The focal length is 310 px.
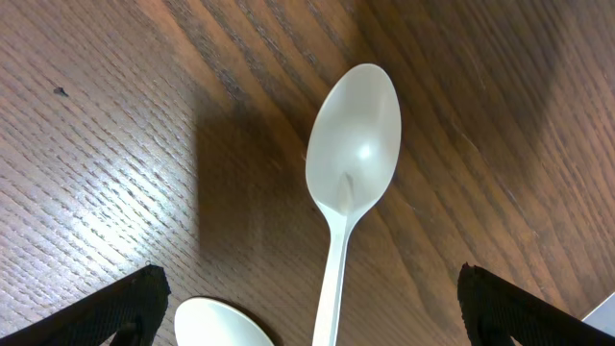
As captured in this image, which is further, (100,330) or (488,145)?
(488,145)

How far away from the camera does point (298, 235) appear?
13.9 cm

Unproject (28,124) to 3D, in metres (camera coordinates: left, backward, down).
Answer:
(0.101, -0.111, -0.018)

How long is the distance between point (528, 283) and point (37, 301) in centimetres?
23.6

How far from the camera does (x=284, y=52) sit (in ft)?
0.397

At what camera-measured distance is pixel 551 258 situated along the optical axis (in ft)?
0.554

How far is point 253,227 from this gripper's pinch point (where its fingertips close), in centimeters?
4.7

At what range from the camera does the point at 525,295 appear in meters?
0.072

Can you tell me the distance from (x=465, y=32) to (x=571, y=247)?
133 millimetres

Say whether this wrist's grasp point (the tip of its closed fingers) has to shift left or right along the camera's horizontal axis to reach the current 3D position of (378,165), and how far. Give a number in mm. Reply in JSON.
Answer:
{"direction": "right", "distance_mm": 29}

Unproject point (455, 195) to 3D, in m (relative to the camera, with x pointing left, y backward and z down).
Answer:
(-0.070, -0.149, 0.011)

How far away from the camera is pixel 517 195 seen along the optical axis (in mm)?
156

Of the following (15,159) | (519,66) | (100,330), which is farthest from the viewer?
(519,66)

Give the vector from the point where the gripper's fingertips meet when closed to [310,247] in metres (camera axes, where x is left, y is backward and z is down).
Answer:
(-0.002, -0.047, 0.000)

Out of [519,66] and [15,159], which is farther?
[519,66]

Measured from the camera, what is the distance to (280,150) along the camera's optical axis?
129mm

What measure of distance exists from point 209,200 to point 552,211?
0.172 meters

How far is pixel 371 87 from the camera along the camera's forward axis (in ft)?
0.407

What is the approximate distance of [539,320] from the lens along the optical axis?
0.063 meters

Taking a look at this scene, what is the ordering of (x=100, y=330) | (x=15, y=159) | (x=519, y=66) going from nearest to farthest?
(x=100, y=330), (x=15, y=159), (x=519, y=66)

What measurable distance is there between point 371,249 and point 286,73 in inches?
3.46

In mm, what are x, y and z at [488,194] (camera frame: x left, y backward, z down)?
(-88, -153, 10)

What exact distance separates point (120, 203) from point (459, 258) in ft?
0.520

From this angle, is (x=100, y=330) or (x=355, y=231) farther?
(x=355, y=231)

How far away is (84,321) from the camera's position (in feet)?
0.207

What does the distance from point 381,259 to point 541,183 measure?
3.57 inches

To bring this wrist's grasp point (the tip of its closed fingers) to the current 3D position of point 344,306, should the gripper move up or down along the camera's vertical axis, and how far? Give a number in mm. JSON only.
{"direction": "down", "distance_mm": 31}
